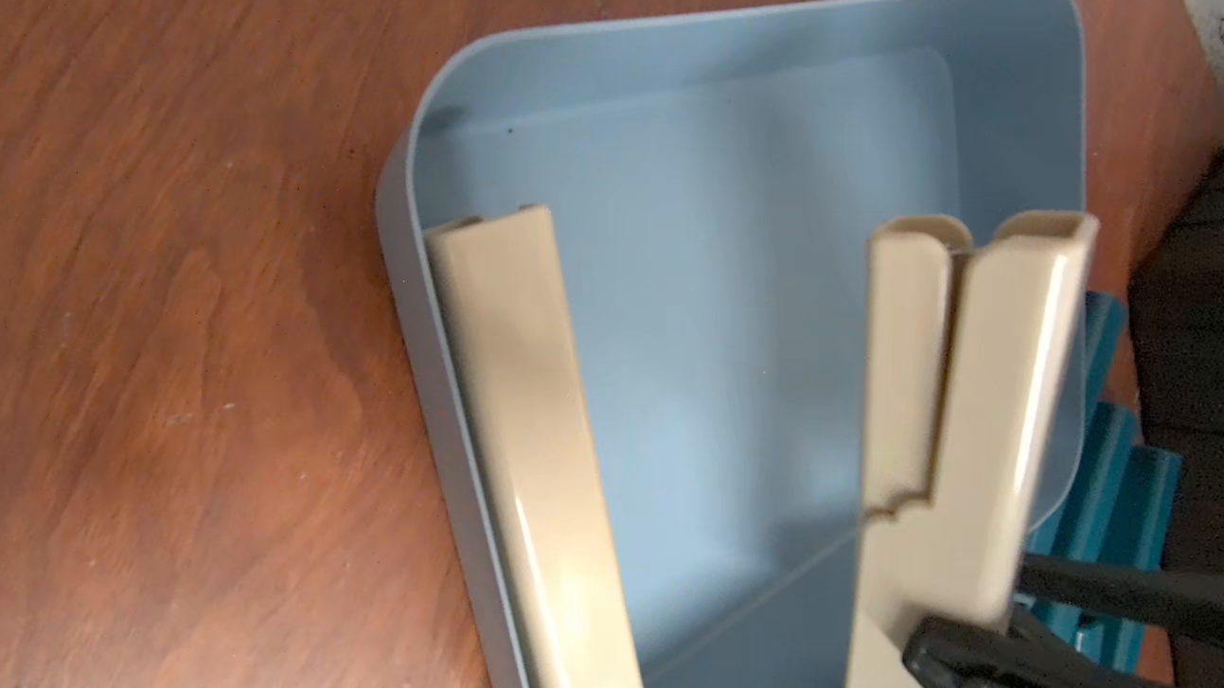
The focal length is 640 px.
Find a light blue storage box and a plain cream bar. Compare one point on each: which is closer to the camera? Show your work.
Light blue storage box: pixel (716, 143), depth: about 20.0 cm
Plain cream bar: pixel (495, 266), depth: about 12.6 cm
Comparison: 12.6 < 20.0
Answer: plain cream bar
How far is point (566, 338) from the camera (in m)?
0.136
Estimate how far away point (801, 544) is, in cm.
24.1
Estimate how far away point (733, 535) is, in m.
0.221
